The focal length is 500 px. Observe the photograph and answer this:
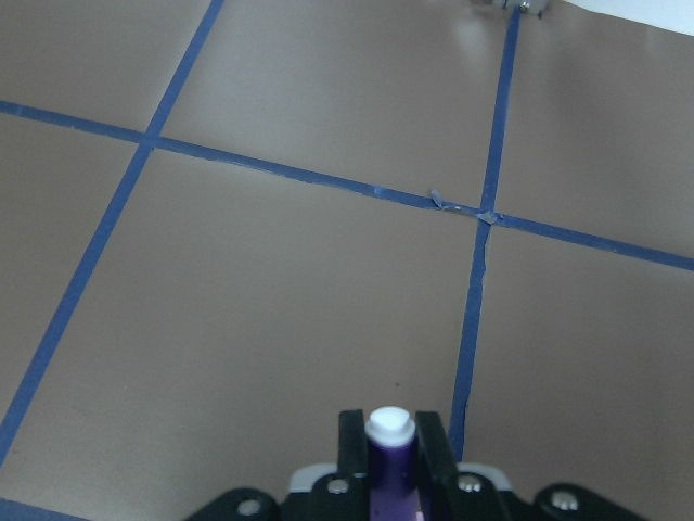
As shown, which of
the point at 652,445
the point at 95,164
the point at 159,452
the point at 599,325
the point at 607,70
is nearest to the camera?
the point at 159,452

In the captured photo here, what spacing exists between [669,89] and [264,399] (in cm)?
40.9

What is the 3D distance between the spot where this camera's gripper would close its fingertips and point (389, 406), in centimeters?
14.0

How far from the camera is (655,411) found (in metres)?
0.307

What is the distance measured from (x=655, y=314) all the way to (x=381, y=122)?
0.233 metres

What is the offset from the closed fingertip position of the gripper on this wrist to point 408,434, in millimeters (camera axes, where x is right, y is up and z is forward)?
(4, 10, -22)

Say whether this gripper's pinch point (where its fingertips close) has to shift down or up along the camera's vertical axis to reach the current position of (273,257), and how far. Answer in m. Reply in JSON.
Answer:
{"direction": "up", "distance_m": 0.061}

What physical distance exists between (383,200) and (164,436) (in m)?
0.204

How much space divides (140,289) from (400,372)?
16.9 centimetres

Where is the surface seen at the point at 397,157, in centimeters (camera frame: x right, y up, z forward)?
(3.5, 7.7, 37.0)

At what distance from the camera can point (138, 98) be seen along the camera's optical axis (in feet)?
1.230

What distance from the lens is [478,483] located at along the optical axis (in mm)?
107

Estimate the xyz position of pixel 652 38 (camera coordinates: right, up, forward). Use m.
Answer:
(0.268, 0.198, 0.443)

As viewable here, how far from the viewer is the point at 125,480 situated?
270 millimetres

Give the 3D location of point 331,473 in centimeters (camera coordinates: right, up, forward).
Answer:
(-0.4, -4.8, 11.5)

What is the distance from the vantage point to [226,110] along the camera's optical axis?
37.6 centimetres

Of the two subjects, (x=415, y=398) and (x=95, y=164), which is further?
(x=95, y=164)

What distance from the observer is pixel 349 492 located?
0.109 meters

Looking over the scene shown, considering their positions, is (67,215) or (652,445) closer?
(652,445)

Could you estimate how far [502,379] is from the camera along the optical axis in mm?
308

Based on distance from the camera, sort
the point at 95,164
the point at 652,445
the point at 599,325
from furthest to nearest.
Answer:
the point at 95,164, the point at 599,325, the point at 652,445

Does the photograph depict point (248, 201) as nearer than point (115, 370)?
No

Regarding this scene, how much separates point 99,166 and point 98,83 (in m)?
0.077

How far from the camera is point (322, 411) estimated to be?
292 mm

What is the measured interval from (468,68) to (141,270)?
297mm

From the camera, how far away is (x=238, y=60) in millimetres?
397

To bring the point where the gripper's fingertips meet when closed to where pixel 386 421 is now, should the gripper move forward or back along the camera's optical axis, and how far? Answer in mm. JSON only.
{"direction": "back", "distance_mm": 24}
